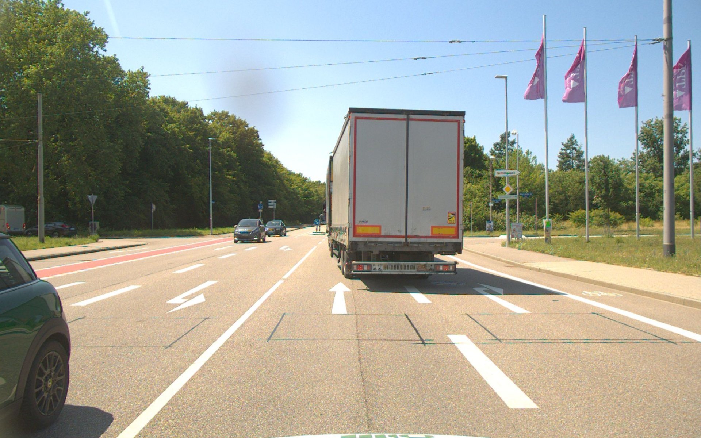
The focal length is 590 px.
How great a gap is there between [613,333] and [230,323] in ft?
17.4

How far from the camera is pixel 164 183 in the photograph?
2845 inches

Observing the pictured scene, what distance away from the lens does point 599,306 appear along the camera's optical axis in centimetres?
1024

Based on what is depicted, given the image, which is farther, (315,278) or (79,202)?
(79,202)

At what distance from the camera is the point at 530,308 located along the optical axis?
1009 centimetres

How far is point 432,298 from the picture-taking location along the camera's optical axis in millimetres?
11547

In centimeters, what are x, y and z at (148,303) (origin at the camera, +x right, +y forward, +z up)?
(-368, 1043, -148)

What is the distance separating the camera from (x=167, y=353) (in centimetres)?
670

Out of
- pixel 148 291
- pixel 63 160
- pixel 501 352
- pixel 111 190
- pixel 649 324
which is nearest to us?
pixel 501 352

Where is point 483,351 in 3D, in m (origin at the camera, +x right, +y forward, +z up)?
(1.47, 6.81, -1.50)

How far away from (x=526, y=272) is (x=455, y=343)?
11243 mm

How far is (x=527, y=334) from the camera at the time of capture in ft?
25.6

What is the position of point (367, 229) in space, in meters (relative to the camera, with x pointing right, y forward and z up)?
(0.23, 12.22, -0.27)

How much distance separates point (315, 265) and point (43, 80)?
43350 millimetres

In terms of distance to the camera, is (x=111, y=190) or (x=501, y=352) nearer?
(x=501, y=352)

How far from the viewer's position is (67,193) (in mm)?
56500

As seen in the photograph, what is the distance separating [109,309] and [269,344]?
394 cm

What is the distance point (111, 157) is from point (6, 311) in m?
58.5

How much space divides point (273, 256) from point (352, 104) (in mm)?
12042

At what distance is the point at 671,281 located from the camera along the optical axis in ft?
43.7

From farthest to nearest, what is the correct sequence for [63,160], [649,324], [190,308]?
[63,160]
[190,308]
[649,324]

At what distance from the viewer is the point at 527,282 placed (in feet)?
47.9

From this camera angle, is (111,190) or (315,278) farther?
(111,190)
